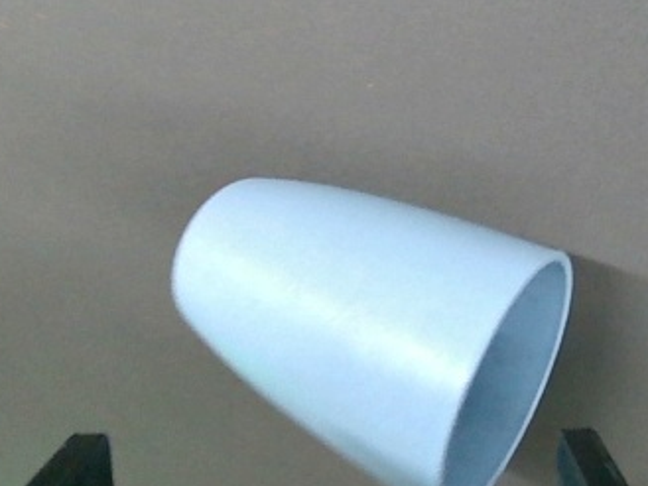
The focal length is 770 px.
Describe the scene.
A smooth, pale blue cup lies on its side on a plain grey-brown surface. Its open end faces the lower right, and dark gripper tips show at the bottom corners.
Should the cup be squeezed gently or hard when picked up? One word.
Gently
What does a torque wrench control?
How tightly a fastener is turned
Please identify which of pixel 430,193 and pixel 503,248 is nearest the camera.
pixel 503,248
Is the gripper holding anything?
No, the gripper doesn't appear to be holding anything.
